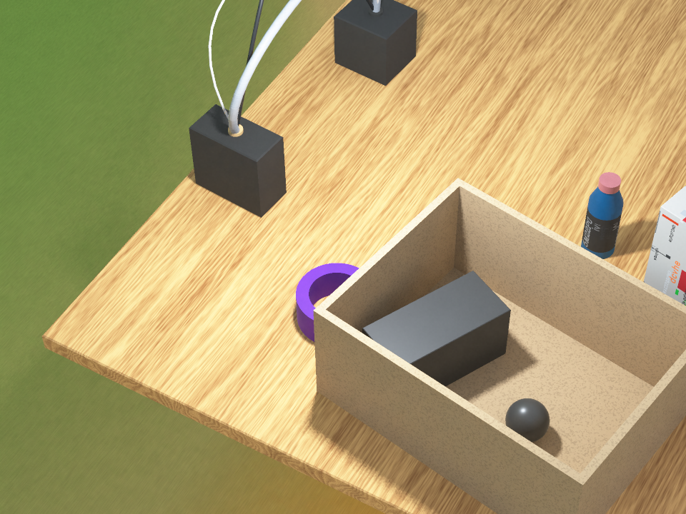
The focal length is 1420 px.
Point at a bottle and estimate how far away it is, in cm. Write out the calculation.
Location: (603, 216)
Opposite edges: (587, 212), (620, 218)
Size in the image = √((620 - 587)² + (218 - 212)²) = 34 px
Real size ≈ 4.6 cm
Distance from the camera = focal length × real size / size in the image = 1420 × 4.6 / 34 = 192.1 cm
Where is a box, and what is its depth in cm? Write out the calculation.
Location: (447, 330)
Opposite edges: (423, 296), (465, 376)
Size in the image = √((465 - 423)² + (376 - 296)²) = 90 px
Real size ≈ 12.4 cm
Distance from the camera = focal length × real size / size in the image = 1420 × 12.4 / 90 = 195.6 cm
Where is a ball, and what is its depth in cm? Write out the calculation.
Location: (528, 418)
Opposite edges: (510, 405), (547, 429)
Size in the image = √((547 - 510)² + (429 - 405)²) = 44 px
Real size ≈ 5.5 cm
Distance from the camera = focal length × real size / size in the image = 1420 × 5.5 / 44 = 177.5 cm
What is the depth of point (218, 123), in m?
2.066
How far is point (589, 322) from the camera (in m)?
1.896
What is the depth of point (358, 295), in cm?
182.2
